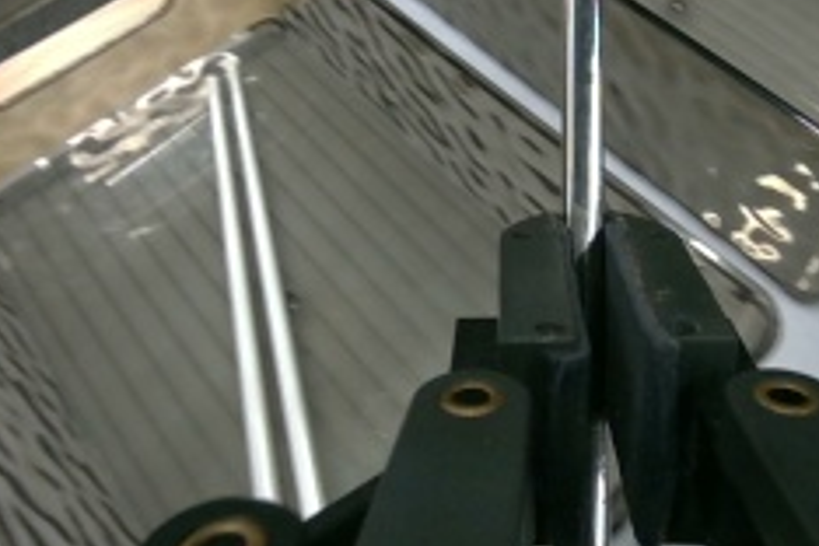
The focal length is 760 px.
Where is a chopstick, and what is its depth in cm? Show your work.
Pixel: (267, 376)
Endpoints: (228, 291), (283, 281)
Size in the image = √((283 - 228)² + (291 - 281)²) = 56 px
True size ≈ 1.9 cm
Distance = focal length × true size / size in the image = 760 × 1.9 / 56 = 25.8 cm
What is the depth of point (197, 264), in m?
0.272
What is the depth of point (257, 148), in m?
0.299
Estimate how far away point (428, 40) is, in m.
0.221
